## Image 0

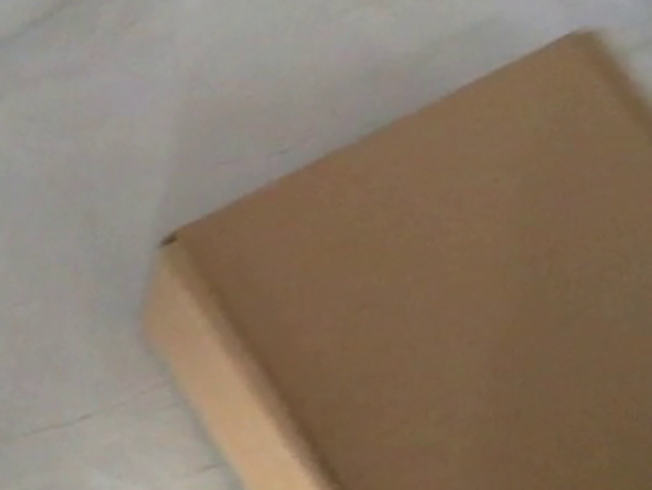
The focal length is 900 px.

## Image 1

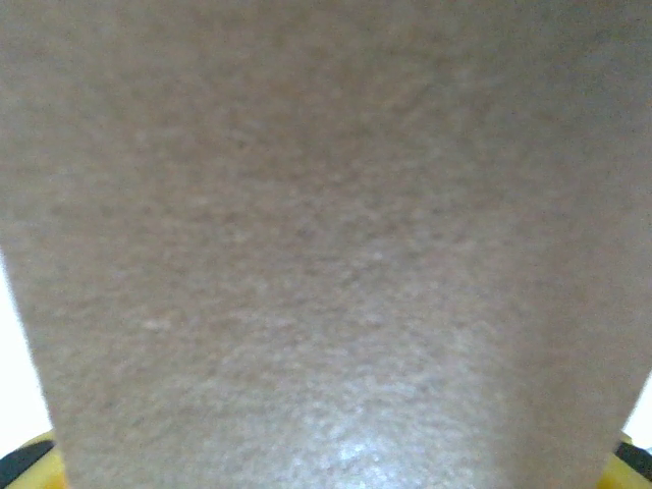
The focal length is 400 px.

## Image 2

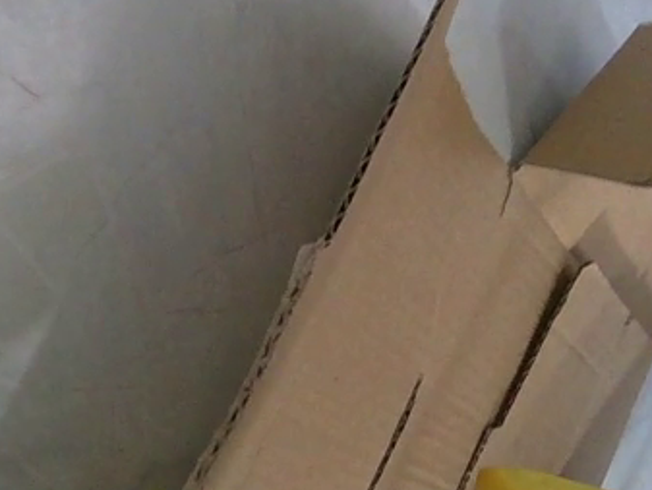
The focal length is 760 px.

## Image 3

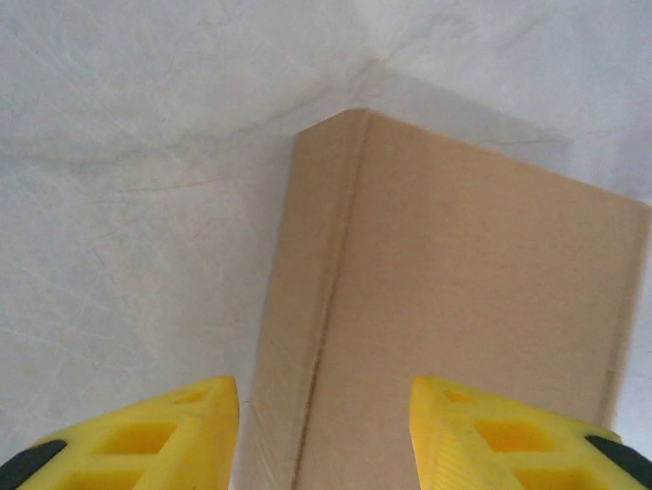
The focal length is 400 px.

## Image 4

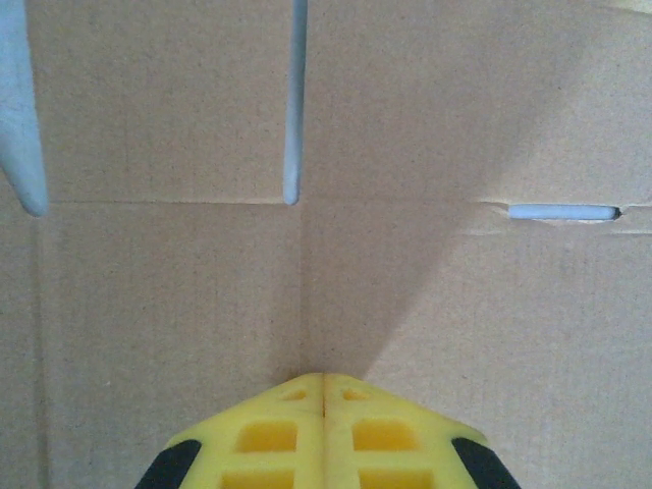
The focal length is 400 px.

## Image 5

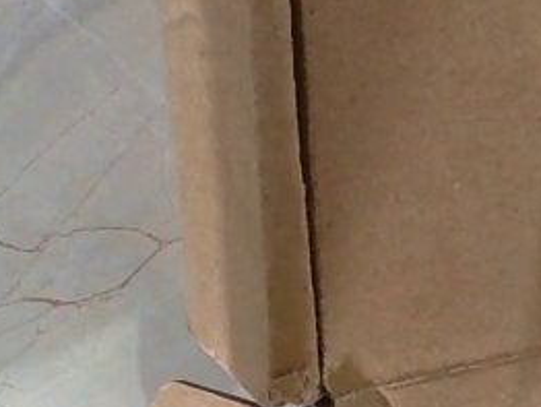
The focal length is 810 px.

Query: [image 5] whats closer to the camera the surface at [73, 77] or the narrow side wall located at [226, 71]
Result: That's the narrow side wall located at [226, 71].
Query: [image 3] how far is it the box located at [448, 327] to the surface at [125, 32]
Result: Roughly 14.9 cm.
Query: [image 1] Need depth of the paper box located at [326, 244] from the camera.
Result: 4.1 cm, roughly.
